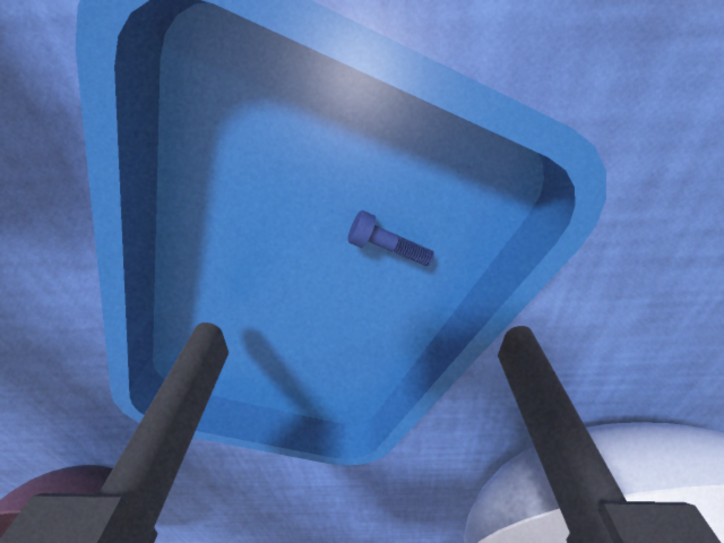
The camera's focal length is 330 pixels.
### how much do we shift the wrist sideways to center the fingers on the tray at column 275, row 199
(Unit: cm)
left by 2.9 cm

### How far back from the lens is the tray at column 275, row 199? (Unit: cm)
10.7 cm

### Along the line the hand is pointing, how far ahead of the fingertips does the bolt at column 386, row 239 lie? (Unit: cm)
0.7 cm

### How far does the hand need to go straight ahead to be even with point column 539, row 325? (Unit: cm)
1.8 cm

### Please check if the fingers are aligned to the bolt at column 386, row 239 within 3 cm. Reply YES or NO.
NO

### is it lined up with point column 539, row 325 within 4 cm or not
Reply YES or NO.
NO

